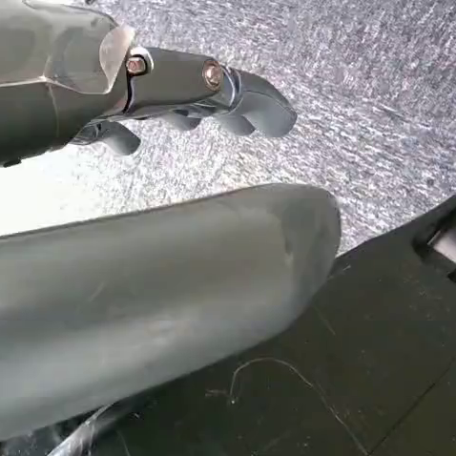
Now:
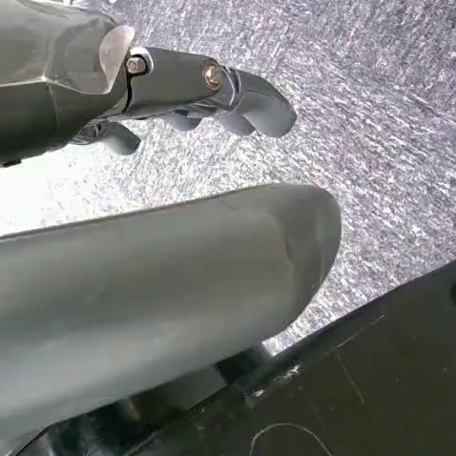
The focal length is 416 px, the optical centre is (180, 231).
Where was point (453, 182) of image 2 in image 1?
[430, 182]
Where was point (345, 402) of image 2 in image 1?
[319, 337]
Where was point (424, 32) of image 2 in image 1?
[383, 48]
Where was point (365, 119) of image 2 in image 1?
[340, 132]
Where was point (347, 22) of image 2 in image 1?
[312, 45]
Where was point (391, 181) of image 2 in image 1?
[372, 188]
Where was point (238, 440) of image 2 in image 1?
[221, 375]
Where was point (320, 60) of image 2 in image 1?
[291, 82]
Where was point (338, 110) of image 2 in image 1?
[313, 126]
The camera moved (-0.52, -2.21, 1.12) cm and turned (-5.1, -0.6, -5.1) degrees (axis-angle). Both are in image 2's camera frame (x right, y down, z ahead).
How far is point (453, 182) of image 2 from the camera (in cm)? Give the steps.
In image 1: (430, 182)
Lens distortion: small
Without the rotation = (430, 182) rotated by (5.1, 0.6, 5.1) degrees = (444, 167)
Disparity in y = 167 - 182 = -15 px
Pixels from centre = 167 - 231 = -64 px
Depth = (focal length × move down - pixels from centre × move ahead) / disparity = (416 × (-2.21) - (-64) × 1.12) / (-15) = (-919.36 - (-71.68)) / (-15) = -847.68 / (-15) = 56.5 cm
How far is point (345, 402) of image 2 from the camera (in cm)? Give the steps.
In image 1: (319, 337)
Lens distortion: small
Without the rotation = (319, 337) rotated by (5.1, 0.6, 5.1) degrees = (313, 311)
Disparity in y = 311 - 402 = -91 px
Pixels from centre = 311 - 231 = 80 px
Depth = (focal length × move down - pixels from centre × move ahead) / disparity = (416 × (-2.21) - 80 × 1.12) / (-91) = (-919.36 - 89.6) / (-91) = -1008.96 / (-91) = 11.1 cm
